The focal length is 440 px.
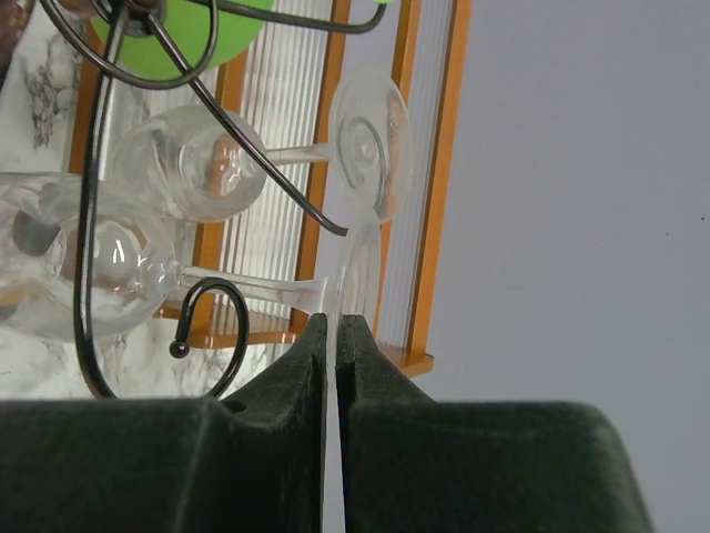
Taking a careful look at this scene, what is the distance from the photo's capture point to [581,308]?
18.52 inches

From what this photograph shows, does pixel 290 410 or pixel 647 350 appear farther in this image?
pixel 647 350

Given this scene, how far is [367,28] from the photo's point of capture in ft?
0.647

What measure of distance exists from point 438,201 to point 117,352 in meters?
0.363

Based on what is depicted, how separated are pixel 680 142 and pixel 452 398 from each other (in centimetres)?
36.9

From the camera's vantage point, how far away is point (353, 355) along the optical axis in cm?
10.4

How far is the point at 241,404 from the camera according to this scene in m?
0.075

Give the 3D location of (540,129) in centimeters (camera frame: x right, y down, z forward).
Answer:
(21.6, -16.3, 51.0)

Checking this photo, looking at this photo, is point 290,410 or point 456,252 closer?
point 290,410

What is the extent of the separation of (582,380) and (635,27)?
0.384 m

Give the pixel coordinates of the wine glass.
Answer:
(120,272)

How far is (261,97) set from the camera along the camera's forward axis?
0.576 metres

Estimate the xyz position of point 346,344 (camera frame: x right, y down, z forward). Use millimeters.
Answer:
(-3, 20, 113)

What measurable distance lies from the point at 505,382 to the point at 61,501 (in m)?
0.527

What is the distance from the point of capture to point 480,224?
1.767 feet

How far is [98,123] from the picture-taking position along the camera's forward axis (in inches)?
4.67

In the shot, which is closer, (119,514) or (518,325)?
(119,514)

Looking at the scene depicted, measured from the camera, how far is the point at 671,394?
0.421 metres
